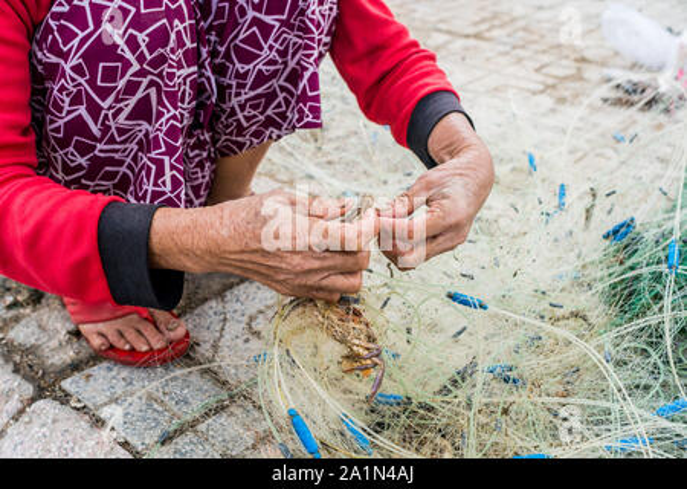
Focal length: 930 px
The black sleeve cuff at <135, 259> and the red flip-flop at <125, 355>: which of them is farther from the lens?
The red flip-flop.
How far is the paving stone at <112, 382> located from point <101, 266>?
8 in.
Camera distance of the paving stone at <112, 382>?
34 in.
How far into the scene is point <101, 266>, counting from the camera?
28 in.
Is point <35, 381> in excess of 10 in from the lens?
Yes.
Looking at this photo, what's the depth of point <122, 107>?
30 in.
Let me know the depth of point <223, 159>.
36 in.
